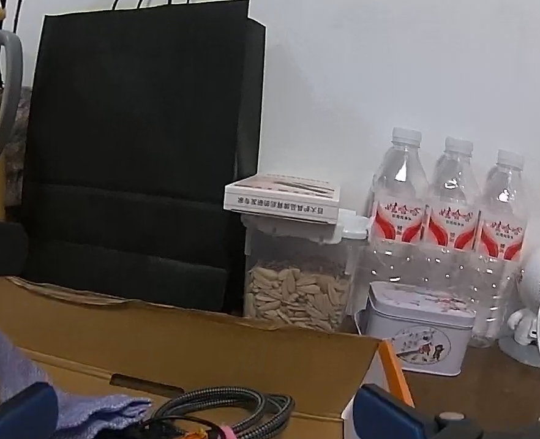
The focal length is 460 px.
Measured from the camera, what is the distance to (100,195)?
0.453 meters

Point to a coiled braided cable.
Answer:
[237,408]

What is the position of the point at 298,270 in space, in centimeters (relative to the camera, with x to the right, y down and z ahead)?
(2.6, 4.6, 41.7)

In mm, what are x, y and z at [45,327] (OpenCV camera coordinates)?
(-175, 83, 319)

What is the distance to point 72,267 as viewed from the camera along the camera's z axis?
18.33 inches

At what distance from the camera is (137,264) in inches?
17.77

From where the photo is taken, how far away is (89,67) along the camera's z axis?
447mm

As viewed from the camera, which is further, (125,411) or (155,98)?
(155,98)

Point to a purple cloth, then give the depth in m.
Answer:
(84,408), 0.193 m

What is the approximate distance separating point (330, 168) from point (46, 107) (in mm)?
331

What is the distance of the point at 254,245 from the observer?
423 millimetres

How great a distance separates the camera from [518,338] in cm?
47.3

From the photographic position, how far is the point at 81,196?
1.501ft

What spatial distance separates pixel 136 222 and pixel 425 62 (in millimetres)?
373

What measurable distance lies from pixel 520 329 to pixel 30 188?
1.950 ft

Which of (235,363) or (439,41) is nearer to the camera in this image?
(235,363)

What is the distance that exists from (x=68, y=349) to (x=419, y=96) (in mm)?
450

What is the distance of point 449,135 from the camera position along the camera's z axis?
500 mm

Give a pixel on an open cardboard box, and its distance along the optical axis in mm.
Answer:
(182, 346), 307 mm

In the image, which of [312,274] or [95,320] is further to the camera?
[312,274]
